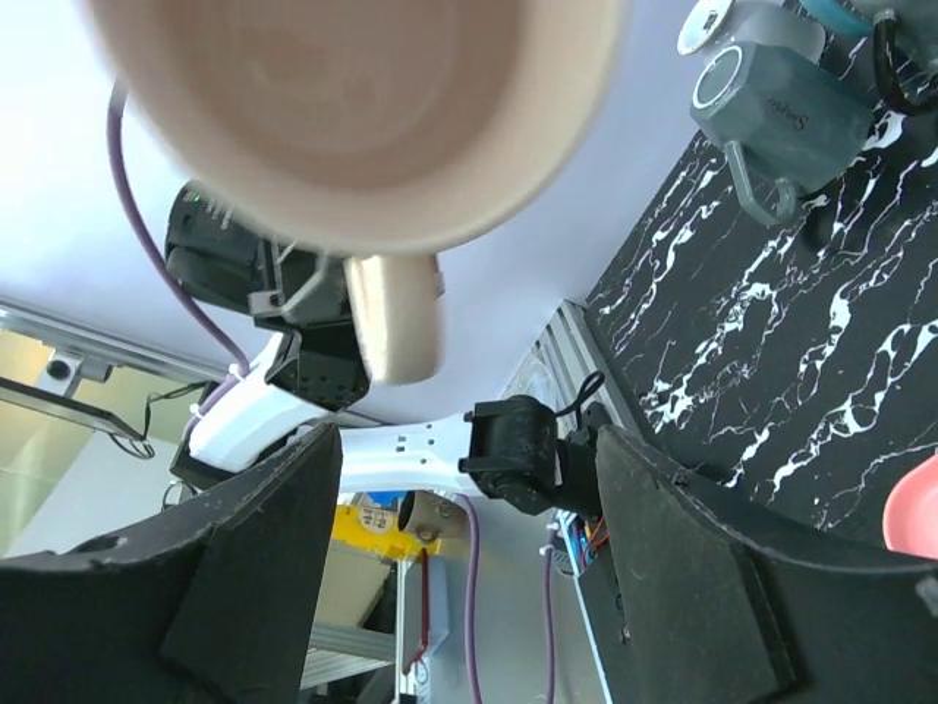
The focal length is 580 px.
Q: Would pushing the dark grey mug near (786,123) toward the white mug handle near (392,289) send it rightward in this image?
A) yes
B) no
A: B) no
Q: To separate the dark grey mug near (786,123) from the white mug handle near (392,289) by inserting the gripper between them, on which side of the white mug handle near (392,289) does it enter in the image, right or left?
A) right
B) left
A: A) right
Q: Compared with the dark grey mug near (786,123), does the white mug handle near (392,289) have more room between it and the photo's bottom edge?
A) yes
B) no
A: B) no
